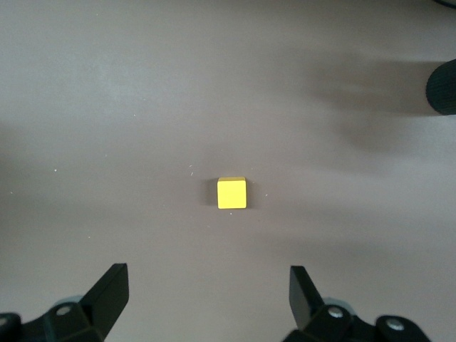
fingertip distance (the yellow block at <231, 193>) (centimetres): 32.3
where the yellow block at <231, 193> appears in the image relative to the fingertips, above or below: above
